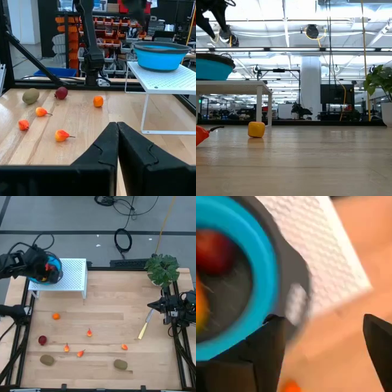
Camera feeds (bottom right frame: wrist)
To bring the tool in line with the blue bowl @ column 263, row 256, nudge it left.
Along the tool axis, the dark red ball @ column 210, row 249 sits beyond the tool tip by 112 mm.
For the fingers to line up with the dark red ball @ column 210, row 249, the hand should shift 115 mm left.
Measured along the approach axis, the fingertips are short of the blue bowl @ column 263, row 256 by 103 mm.
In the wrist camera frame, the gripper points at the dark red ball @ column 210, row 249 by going up.
